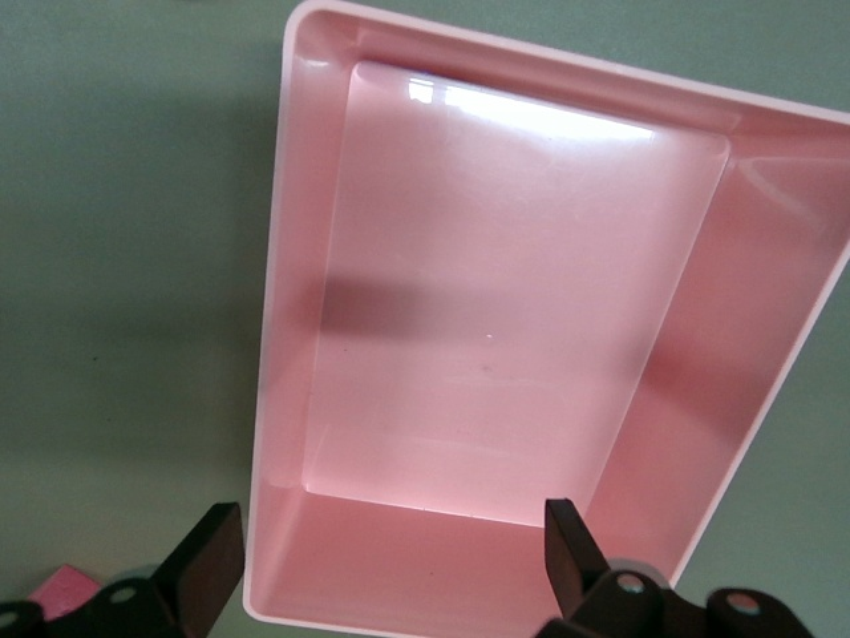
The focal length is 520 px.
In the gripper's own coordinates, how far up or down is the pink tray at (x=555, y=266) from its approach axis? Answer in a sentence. The gripper's vertical error to the pink tray at (x=555, y=266), expressed in its own frame, is 3.0 in up.
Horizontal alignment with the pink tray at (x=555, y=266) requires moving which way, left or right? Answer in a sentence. Compared with the jaws, the pink tray at (x=555, y=266) is off to the right.
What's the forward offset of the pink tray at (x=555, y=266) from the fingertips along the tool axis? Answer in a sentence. The remaining forward travel before the fingers are even with the pink tray at (x=555, y=266) is 6.5 in.
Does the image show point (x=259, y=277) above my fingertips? Yes.
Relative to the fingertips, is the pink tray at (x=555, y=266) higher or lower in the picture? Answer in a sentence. In the picture, the pink tray at (x=555, y=266) appears higher than the fingertips.
